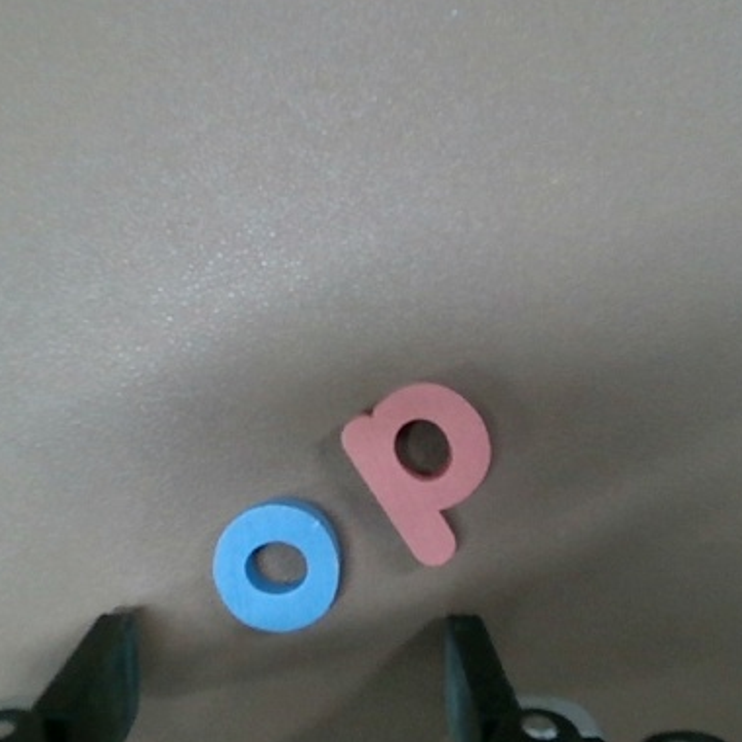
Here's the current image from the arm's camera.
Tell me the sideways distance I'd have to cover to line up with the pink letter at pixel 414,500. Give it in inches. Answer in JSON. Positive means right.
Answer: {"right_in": 1.0}
